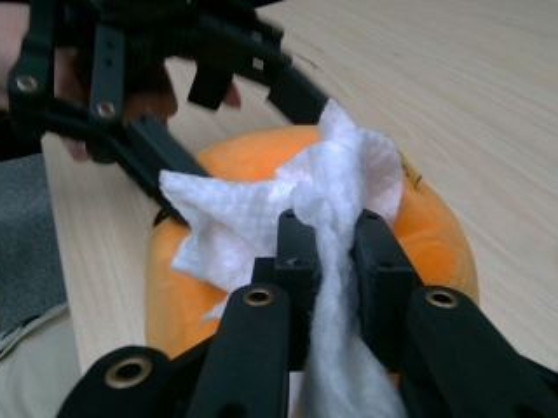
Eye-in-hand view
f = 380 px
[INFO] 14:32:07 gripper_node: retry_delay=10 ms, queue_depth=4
**From this vantage point, how far off is the spot at (x=415, y=63)?**
I'd estimate 371 millimetres.

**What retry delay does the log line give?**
The retry delay is 10 ms.

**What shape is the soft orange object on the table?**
Rounded and puffy

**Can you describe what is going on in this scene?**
A black gripper in the foreground is pinching a crumpled white wipe above a soft orange object on a light wood-grain table. A second black gripper reaches in from the upper left, with a person's hand next to it.

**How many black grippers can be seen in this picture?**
There are two black grippers.

**Range to the spot at (x=391, y=155)?**
129 millimetres, roughly.

**Could you estimate how far the crumpled white wipe at (x=304, y=197) is from the camera?**
Roughly 99 millimetres from the viewpoint.

